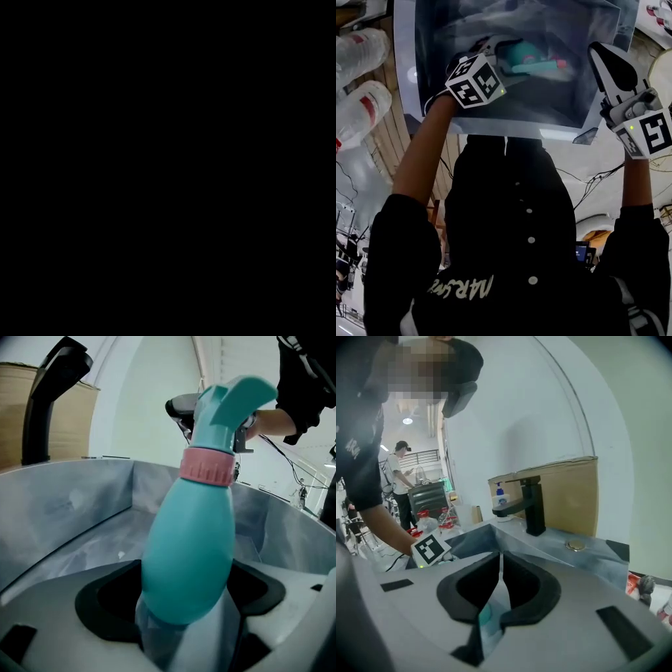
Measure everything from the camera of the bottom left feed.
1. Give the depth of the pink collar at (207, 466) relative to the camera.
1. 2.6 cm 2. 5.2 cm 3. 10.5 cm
2.
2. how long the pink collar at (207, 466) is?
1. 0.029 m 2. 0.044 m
1.
